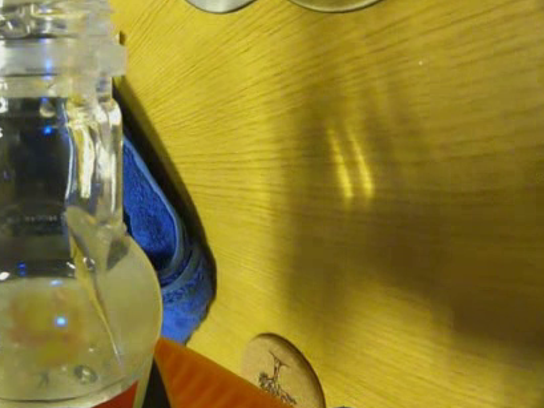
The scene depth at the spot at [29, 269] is 0.073 metres.
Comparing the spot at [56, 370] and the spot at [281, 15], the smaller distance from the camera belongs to the spot at [56, 370].
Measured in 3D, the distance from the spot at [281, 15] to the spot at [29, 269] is 0.157 metres.
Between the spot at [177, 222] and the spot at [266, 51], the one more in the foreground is the spot at [266, 51].
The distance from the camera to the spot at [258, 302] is 0.244 metres.
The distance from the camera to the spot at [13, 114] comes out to 0.065 metres.
